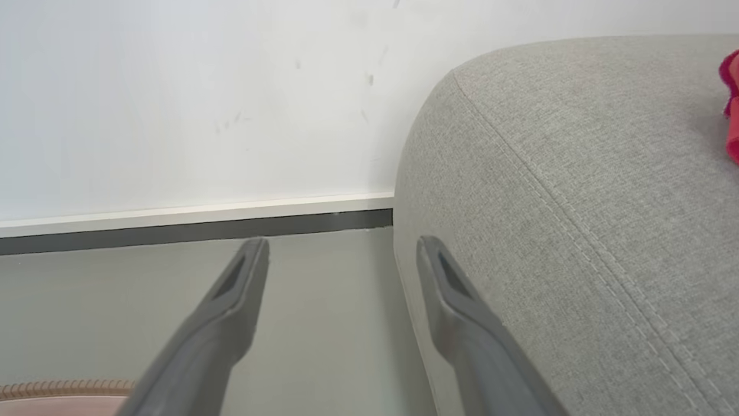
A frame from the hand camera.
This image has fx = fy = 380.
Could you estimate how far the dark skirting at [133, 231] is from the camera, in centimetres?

Somewhere near 57.8 centimetres.

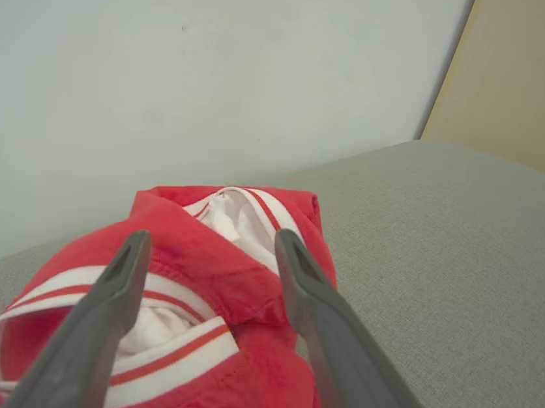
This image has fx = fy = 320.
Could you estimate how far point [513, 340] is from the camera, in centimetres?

Somewhere near 24.2 centimetres.

